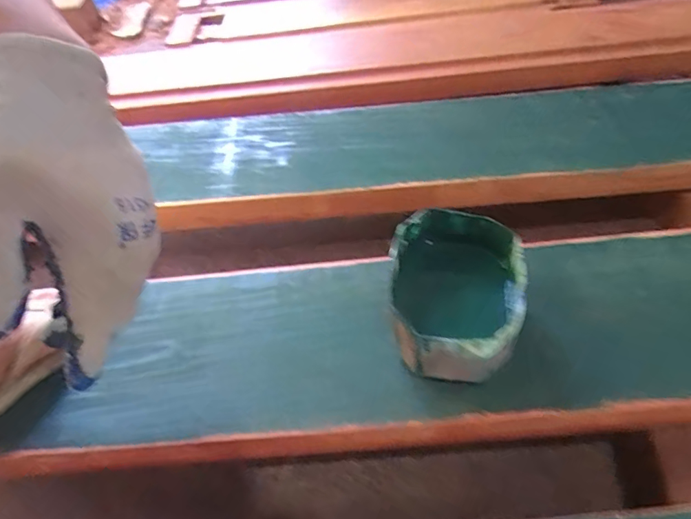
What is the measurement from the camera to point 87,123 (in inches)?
10.00

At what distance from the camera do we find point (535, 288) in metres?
0.602

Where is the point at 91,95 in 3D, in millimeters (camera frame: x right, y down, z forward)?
(-139, -90, 262)

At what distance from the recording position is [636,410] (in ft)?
1.609

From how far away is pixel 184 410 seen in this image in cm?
53.2

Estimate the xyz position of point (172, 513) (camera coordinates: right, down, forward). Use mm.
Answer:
(-216, 317, 596)

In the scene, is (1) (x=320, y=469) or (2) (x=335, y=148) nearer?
(1) (x=320, y=469)

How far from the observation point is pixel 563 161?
0.887m

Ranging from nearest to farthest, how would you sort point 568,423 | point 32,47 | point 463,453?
point 32,47, point 568,423, point 463,453

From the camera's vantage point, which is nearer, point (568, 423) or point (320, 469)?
point (568, 423)

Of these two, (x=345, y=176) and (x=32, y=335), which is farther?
(x=345, y=176)

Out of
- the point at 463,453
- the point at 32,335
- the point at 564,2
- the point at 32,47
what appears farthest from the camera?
the point at 564,2

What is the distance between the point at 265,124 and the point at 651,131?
0.711 m

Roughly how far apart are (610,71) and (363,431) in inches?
41.49

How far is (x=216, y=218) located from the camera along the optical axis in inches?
30.00

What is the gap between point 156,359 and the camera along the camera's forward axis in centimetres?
58.5

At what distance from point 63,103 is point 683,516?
570 millimetres

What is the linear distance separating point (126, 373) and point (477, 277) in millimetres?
446

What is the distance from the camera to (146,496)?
611 millimetres

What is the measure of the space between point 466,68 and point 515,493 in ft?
2.834

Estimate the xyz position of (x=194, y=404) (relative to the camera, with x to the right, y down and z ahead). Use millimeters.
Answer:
(-170, 163, 537)

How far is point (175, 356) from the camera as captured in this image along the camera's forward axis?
23.14 inches

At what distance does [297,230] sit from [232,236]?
119 millimetres
